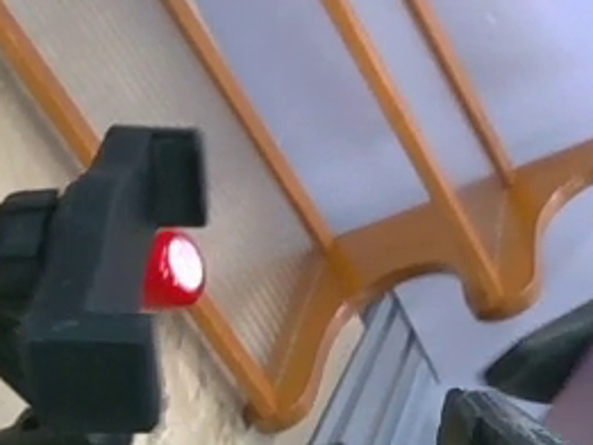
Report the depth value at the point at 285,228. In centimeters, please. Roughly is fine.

68 cm

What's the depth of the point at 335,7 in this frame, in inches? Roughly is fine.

18 in

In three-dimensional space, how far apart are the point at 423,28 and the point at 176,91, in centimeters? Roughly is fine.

16 cm

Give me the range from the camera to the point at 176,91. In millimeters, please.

613 mm

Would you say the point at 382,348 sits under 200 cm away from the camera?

Yes

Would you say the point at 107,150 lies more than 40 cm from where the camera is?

No

